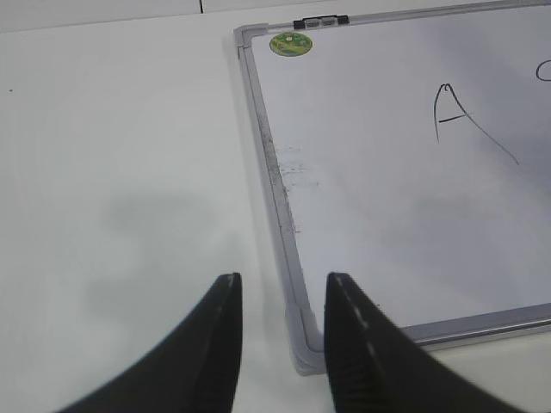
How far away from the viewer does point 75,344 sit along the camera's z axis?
1.022 ft

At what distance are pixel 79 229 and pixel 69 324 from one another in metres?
0.09

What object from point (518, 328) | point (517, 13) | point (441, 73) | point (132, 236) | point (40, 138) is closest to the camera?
point (518, 328)

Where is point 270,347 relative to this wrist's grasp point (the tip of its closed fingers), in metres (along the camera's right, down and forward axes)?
(-0.006, 0.076, 0.187)

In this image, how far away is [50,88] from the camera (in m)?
0.50

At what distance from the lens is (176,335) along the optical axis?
0.09 meters

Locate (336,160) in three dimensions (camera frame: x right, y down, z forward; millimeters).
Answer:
(59, -31, 410)

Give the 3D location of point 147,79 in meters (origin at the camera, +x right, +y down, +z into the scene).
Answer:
(-0.152, -0.135, 0.507)

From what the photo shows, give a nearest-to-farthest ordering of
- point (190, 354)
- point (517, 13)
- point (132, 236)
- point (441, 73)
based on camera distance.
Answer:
1. point (190, 354)
2. point (132, 236)
3. point (441, 73)
4. point (517, 13)

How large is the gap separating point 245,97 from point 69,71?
22.3 cm

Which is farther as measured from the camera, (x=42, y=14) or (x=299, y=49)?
(x=42, y=14)

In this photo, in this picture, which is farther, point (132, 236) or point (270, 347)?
point (132, 236)

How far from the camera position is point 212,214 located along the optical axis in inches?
15.04

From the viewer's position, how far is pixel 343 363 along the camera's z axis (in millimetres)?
94

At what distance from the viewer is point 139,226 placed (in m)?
0.38

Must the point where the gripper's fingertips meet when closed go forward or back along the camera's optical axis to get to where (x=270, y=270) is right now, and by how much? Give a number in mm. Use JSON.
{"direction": "forward", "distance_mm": 225}

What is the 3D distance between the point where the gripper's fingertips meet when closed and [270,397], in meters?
0.20

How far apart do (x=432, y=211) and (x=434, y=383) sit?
1.057 feet

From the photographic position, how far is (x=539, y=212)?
0.37m

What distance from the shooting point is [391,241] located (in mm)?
352

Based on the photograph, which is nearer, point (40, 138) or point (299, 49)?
point (40, 138)

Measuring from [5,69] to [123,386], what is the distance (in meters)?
0.58

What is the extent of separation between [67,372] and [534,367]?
0.32 m

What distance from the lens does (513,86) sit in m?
0.47

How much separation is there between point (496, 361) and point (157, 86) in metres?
0.43

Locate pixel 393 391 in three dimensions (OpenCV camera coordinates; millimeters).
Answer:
(18, 31, 66)

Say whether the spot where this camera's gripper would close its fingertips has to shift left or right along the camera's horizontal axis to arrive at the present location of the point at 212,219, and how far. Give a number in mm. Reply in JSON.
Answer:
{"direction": "left", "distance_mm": 59}
